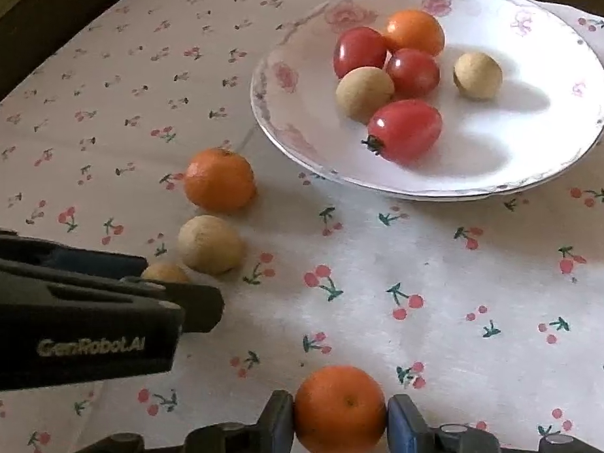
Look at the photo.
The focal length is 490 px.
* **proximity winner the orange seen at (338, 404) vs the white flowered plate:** The orange.
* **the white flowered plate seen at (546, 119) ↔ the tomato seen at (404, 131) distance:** 3.2 in.
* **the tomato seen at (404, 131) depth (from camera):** 8.4 in.
